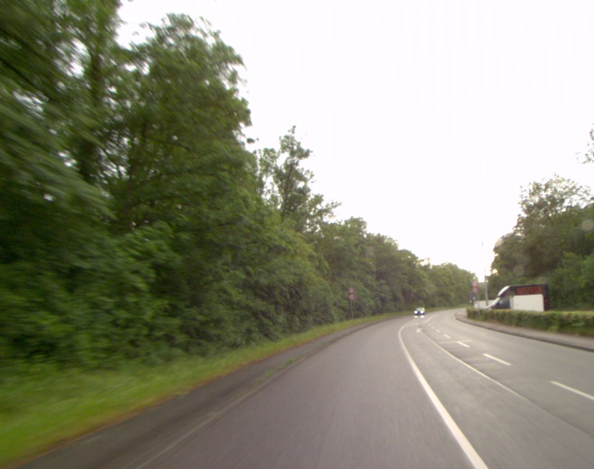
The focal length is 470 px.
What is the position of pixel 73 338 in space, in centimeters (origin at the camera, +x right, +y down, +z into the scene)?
(-461, 229, 1052)

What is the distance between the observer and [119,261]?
11.8m

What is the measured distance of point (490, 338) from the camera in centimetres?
2103

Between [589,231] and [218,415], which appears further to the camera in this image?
[589,231]

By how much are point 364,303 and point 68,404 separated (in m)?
53.9

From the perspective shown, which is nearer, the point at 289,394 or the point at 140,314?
the point at 289,394

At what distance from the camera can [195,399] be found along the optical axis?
886 centimetres

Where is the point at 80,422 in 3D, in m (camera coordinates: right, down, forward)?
(-2.84, 2.54, 6.42)

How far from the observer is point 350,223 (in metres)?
67.2

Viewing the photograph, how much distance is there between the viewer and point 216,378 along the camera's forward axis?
10.9 metres

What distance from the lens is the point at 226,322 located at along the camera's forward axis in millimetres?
18222

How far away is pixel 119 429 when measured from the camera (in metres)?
6.76

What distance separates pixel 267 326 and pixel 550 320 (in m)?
13.9

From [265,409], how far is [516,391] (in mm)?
4755

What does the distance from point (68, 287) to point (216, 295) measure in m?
6.38

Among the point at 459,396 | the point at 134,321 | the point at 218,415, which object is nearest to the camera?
the point at 218,415

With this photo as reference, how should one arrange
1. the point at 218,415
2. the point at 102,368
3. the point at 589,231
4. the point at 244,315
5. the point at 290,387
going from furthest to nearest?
the point at 589,231 → the point at 244,315 → the point at 102,368 → the point at 290,387 → the point at 218,415

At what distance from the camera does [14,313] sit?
31.8ft

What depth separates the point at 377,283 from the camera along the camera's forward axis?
75.3 metres

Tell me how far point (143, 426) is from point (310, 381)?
4.83 m

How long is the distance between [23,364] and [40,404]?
2332mm

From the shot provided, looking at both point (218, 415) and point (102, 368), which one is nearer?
point (218, 415)

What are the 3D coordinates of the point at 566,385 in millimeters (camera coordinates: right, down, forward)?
(5507, 3013, 8485)
